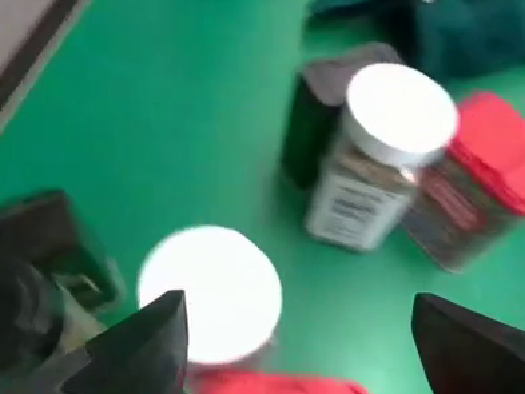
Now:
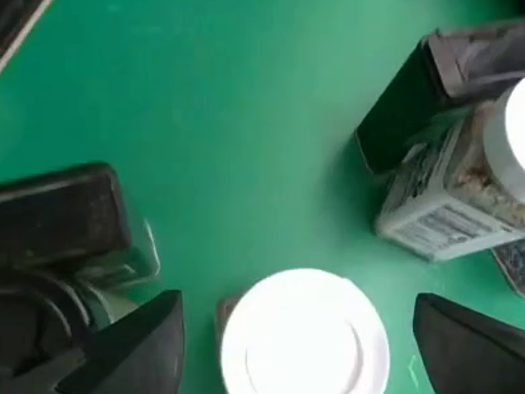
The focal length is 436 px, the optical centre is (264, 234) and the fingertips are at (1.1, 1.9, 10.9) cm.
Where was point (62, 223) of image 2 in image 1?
[26, 234]
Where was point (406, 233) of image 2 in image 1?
[330, 228]
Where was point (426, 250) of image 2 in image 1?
[353, 242]
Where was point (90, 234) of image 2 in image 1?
[48, 237]
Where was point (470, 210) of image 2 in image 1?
[355, 183]
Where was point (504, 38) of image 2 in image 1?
[360, 60]
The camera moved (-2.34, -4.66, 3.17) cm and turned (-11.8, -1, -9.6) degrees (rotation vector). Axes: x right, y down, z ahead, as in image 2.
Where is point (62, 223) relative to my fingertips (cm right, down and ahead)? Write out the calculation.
In image 1: (26, 234)
Lens distortion: small
Corrected for the turn = (26, 234) rotated by (11.8, 1, 9.6) degrees = (40, 103)
Disparity in y = 103 − 223 = -120 px
Pixels from centre = 103 − 234 = -131 px
Depth = (focal length × move down − pixels from centre × move ahead) / disparity = (436 × (-4.66) − (-131) × 3.17) / (-120) = (-2031.76 − (-415.27)) / (-120) = -1616.49 / (-120) = 13.5 cm
Right of the camera = (x − centre x) × depth / focal length = (62 − 264) × 13.5 / 436 = -6.3 cm
Down from the camera = (y − centre y) × depth / focal length = (223 − 234) × 13.5 / 436 = -0.3 cm
Offset = (right, down, depth) − fingertips = (-6.3, -0.3, 13.5) − (1.1, 1.9, 10.9) = (-7.4, -2.2, 2.6) cm
Between the fingers? no
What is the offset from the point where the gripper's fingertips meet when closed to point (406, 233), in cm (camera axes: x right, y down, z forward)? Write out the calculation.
In image 1: (330, 228)
Lens distortion: small
Corrected for the turn = (330, 228) rotated by (11.8, 1, 9.6) degrees = (347, 149)
Disparity in y = 149 − 233 = -84 px
Pixels from centre = 149 − 234 = -85 px
Depth = (focal length × move down − pixels from centre × move ahead) / disparity = (436 × (-4.66) − (-85) × 3.17) / (-84) = (-2031.76 − (-269.45)) / (-84) = -1762.31 / (-84) = 21.0 cm
Right of the camera = (x − centre x) × depth / focal length = (406 − 264) × 21.0 / 436 = 6.8 cm
Down from the camera = (y − centre y) × depth / focal length = (233 − 234) × 21.0 / 436 = 0.0 cm
Offset = (right, down, depth) − fingertips = (6.8, 0.0, 21.0) − (1.1, 1.9, 10.9) = (5.7, -1.9, 10.1) cm
Between the fingers? no
